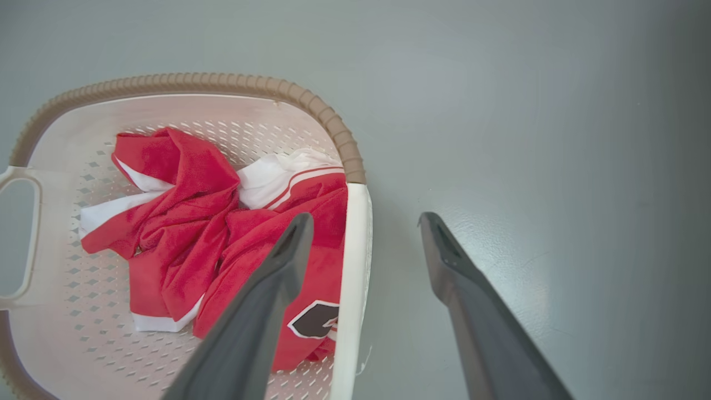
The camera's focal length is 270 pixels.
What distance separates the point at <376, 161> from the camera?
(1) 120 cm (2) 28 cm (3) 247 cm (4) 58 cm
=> 2
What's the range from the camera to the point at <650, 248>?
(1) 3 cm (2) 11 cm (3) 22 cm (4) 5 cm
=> 3
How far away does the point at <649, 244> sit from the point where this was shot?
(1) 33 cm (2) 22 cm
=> 2
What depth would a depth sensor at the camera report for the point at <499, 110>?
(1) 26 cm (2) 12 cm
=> 1
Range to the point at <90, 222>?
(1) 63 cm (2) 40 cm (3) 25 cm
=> 3
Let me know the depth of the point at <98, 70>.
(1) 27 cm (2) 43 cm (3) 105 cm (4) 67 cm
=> 2
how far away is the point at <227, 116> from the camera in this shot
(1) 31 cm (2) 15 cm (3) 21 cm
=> 3
